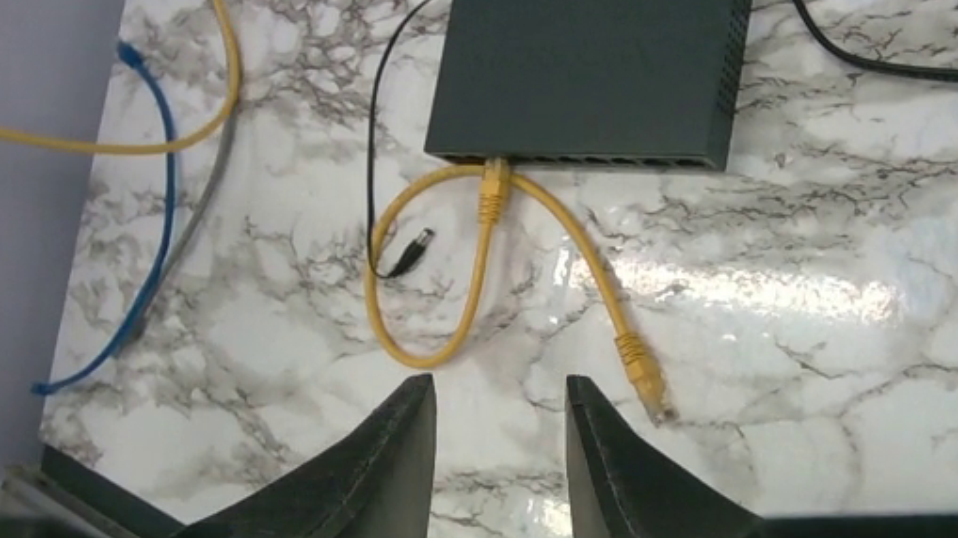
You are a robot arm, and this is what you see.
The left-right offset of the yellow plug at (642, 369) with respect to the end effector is 5.7 centimetres right.
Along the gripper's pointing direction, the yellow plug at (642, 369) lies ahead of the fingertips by 10.3 centimetres.
